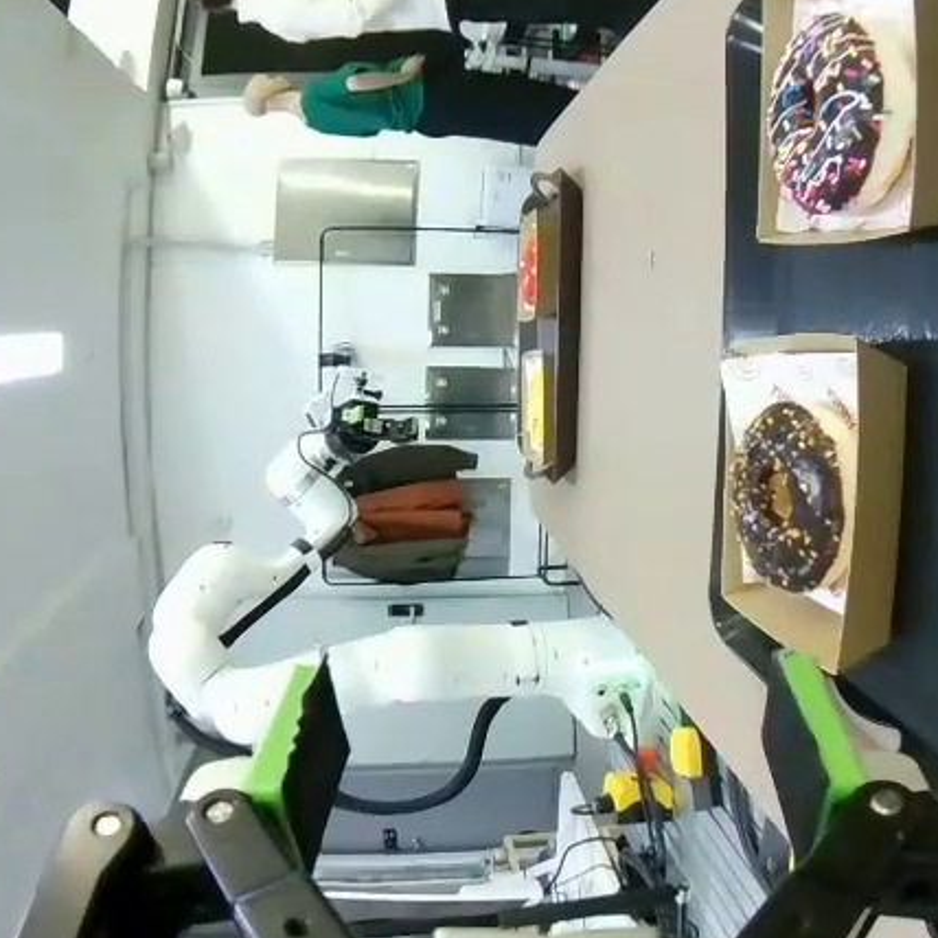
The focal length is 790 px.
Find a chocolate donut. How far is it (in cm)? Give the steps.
Pixel: (787, 478)
Endpoints: (787, 402), (787, 590)
Apparent span = 590 - 402 = 188 px
Real span: about 9.2 cm
Distance = focal length * real span / apparent span = 790 * 9.2 / 188 = 38.7 cm
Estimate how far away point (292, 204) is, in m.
4.262
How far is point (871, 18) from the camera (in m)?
0.286
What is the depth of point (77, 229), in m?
3.216
